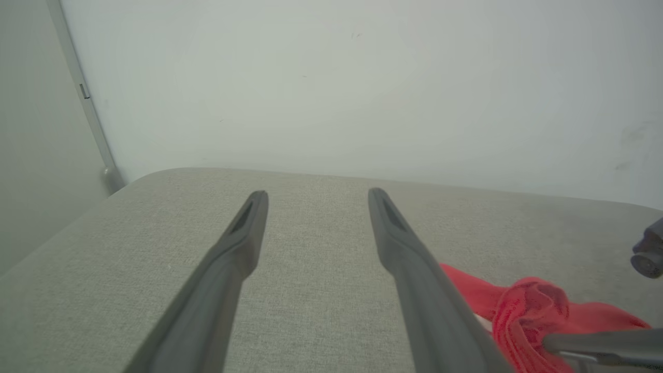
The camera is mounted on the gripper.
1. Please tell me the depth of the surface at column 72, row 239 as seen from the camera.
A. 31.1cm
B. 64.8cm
A
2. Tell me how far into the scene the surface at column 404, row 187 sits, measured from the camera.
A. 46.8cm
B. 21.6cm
A
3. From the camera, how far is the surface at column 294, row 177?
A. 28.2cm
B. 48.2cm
B
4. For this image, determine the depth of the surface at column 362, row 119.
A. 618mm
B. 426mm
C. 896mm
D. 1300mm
A
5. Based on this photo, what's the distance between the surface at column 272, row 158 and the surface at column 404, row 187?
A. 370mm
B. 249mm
A
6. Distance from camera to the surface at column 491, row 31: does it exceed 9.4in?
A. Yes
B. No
A
